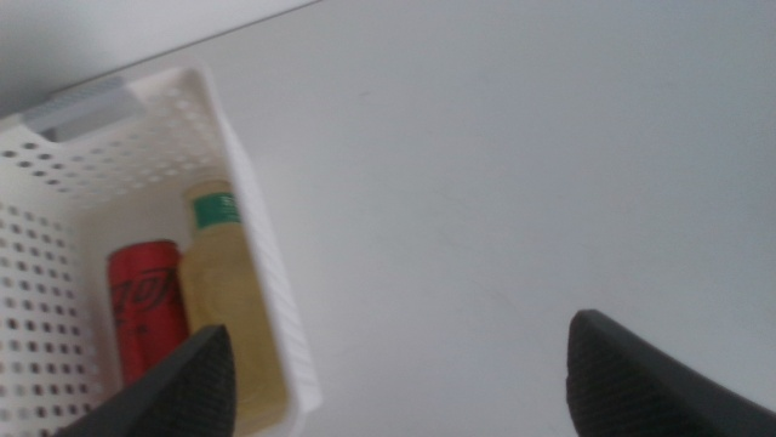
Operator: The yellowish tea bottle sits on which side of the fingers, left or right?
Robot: left
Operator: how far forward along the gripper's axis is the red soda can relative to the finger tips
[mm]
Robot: about 242 mm
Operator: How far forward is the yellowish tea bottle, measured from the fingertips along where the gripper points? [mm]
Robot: about 231 mm
